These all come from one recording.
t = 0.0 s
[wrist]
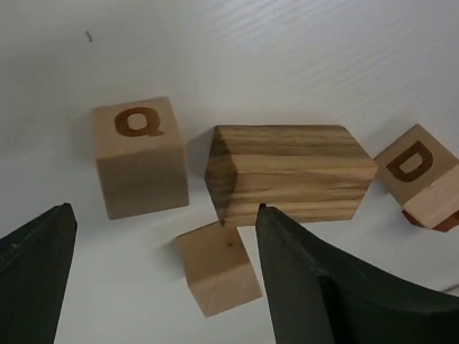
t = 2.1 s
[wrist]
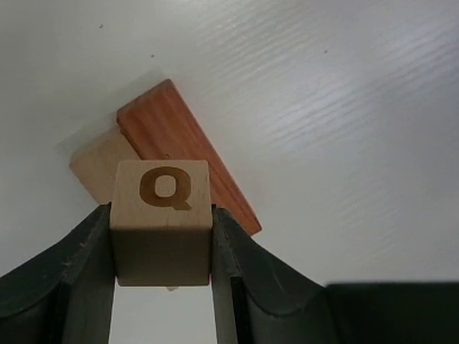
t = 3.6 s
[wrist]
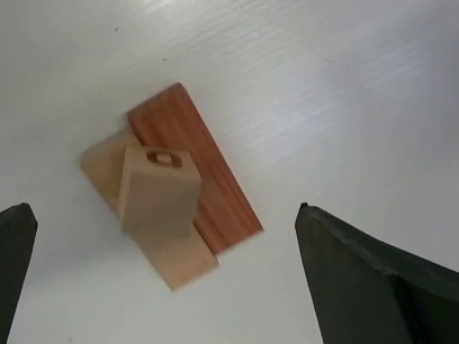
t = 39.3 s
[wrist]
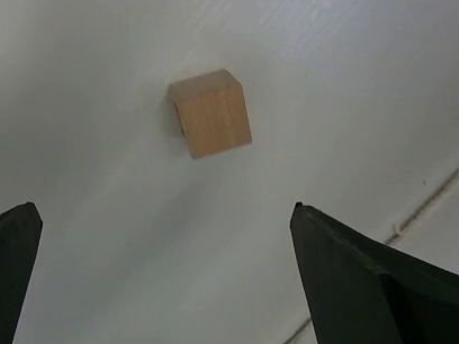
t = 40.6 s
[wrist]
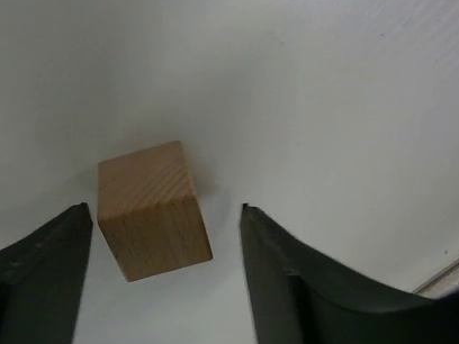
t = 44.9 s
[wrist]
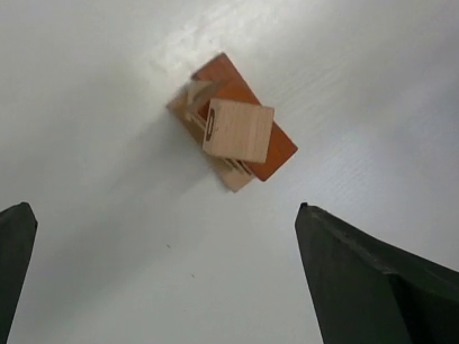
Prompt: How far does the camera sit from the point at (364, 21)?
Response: around 0.374 m

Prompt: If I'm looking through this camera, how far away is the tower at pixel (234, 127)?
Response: around 0.227 m

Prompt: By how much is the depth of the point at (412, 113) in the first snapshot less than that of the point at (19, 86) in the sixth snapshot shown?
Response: 0.119 m

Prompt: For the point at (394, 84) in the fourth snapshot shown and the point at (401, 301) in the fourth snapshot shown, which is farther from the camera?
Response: the point at (394, 84) in the fourth snapshot shown

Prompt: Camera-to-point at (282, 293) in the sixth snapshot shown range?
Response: around 0.399 m

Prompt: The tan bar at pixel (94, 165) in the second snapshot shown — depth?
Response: around 0.195 m

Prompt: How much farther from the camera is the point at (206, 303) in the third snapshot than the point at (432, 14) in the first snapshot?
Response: 0.091 m

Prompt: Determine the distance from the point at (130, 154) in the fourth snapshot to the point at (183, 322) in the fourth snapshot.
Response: around 0.125 m

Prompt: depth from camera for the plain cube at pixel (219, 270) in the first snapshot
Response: around 0.199 m

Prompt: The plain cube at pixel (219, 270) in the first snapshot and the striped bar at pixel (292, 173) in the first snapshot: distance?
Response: around 0.060 m

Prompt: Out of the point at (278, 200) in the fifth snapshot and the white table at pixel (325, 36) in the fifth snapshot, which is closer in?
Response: the white table at pixel (325, 36) in the fifth snapshot

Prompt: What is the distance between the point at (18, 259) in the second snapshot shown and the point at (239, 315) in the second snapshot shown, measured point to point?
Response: around 0.189 m

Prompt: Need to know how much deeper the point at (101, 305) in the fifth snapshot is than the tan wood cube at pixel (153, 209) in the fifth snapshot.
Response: around 0.064 m

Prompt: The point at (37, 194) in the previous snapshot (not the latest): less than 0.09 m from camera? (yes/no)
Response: no

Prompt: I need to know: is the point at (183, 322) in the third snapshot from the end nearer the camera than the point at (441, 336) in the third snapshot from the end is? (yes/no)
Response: no

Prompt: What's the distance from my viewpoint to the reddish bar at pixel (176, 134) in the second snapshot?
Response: around 0.196 m

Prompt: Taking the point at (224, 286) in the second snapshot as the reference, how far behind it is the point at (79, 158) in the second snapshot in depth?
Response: around 0.096 m

